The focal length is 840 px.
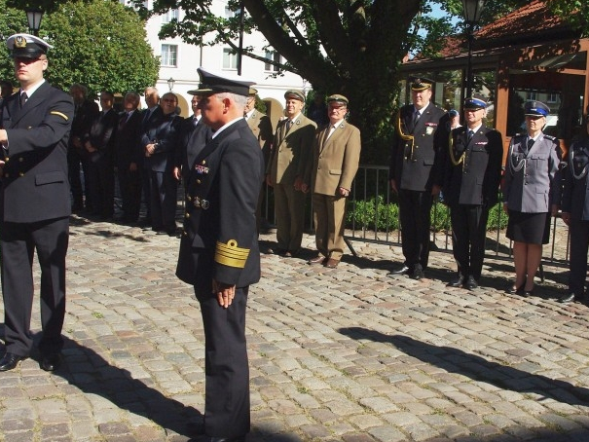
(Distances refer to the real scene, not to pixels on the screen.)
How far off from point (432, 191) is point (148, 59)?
1908 inches

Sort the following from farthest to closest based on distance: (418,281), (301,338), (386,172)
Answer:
(386,172) > (418,281) > (301,338)

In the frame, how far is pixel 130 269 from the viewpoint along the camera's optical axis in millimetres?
9302

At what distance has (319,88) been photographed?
45.5 feet

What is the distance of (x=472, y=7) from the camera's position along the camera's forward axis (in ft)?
55.6

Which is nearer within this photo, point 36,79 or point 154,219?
point 36,79

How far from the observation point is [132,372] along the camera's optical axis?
5.73 meters

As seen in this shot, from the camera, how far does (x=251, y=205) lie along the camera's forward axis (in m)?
4.34

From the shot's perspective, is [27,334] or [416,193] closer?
[27,334]

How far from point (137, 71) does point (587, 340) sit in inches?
1974

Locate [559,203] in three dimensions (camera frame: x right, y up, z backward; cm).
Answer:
(278, 18, -863)

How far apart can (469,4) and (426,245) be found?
363 inches

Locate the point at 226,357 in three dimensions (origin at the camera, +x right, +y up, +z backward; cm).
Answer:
(-36, -72, -443)

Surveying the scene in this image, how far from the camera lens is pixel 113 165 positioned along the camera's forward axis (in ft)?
43.7

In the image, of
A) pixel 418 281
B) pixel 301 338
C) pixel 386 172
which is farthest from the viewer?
pixel 386 172

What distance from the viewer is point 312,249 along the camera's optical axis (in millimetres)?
10835

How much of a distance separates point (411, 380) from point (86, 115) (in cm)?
945

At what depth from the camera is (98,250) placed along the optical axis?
10.5 meters

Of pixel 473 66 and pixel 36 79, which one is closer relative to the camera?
pixel 36 79

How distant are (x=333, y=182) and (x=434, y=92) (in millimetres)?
12044

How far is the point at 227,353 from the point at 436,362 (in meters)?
2.17

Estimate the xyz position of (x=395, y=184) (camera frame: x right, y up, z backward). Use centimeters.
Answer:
(116, 42, -951)

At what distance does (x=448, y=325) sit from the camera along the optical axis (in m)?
7.17
